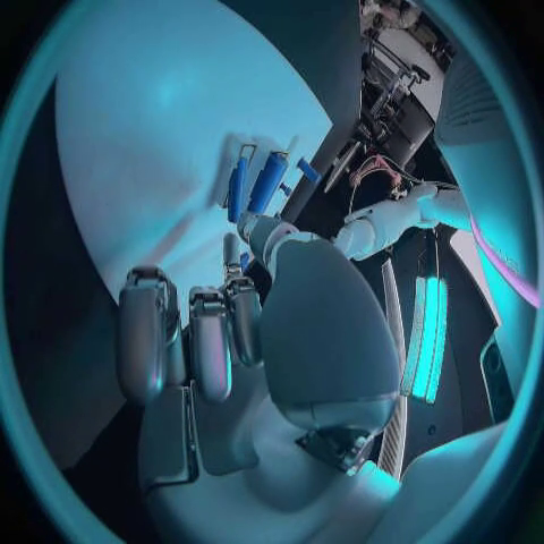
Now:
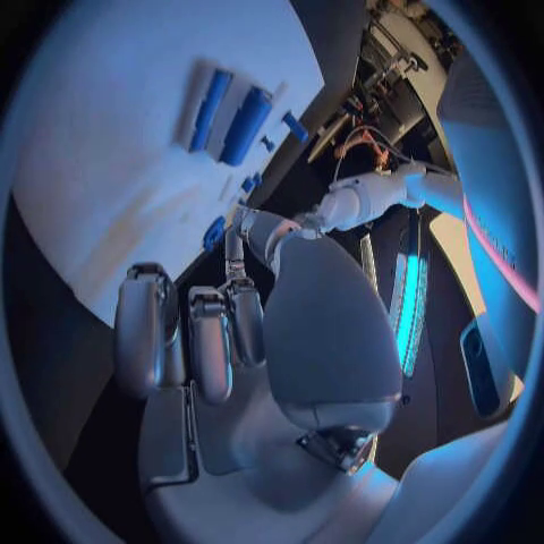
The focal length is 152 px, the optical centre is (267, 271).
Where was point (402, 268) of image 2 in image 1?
[422, 290]
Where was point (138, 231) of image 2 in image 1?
[178, 269]
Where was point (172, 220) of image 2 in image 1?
[206, 260]
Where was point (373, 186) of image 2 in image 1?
[387, 213]
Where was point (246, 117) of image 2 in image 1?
[267, 177]
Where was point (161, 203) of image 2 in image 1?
[198, 247]
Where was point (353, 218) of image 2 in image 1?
[369, 246]
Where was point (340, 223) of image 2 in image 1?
[357, 253]
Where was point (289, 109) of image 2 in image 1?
[302, 156]
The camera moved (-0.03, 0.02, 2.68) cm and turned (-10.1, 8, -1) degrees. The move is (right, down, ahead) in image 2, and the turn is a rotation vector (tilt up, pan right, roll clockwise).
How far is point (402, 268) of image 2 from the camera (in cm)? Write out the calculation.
Match in image 1: (422, 290)
Lens distortion: too large to triangulate
Depth ≈ 45.2 cm
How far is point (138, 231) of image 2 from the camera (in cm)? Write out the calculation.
Match in image 1: (178, 269)
Lens distortion: too large to triangulate
Depth ≈ 10.9 cm
